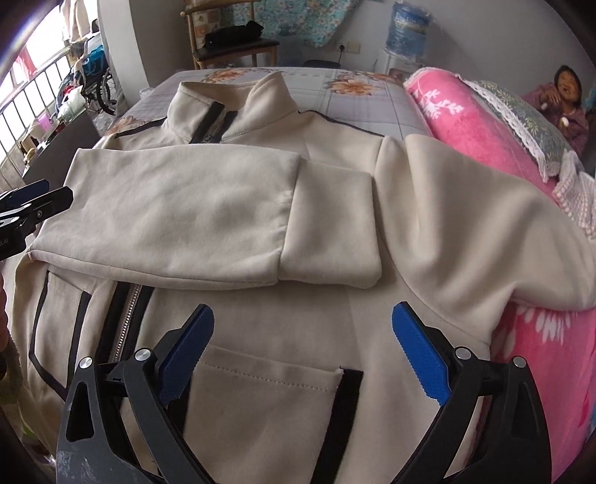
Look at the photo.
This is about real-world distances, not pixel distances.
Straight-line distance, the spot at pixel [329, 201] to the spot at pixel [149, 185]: 19.0cm.
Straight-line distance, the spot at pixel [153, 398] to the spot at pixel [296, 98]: 38.7cm.
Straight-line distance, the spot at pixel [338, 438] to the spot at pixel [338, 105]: 38.9cm.
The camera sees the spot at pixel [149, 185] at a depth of 19.9cm.
